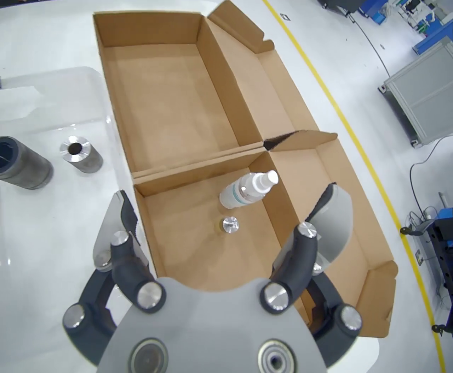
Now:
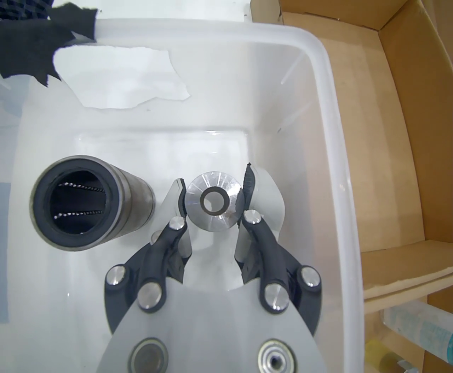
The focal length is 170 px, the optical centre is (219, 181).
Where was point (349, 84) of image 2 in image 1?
[174, 80]
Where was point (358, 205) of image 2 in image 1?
[189, 144]
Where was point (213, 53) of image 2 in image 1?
[53, 80]
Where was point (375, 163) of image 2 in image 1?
[197, 120]
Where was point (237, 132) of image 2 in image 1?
[102, 120]
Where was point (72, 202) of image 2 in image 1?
out of view
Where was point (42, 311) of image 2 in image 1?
out of view
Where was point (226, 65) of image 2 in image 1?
[63, 84]
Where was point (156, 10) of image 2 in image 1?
[39, 60]
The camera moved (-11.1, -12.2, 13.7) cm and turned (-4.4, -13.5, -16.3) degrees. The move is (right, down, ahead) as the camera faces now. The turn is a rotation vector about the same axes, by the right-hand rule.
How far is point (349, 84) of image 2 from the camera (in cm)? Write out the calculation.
In image 1: (174, 80)
Lens distortion: too large to triangulate
Depth ≈ 19.9 cm
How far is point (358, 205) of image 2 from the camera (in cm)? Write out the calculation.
In image 1: (189, 144)
Lens distortion: too large to triangulate
Depth ≈ 17.7 cm
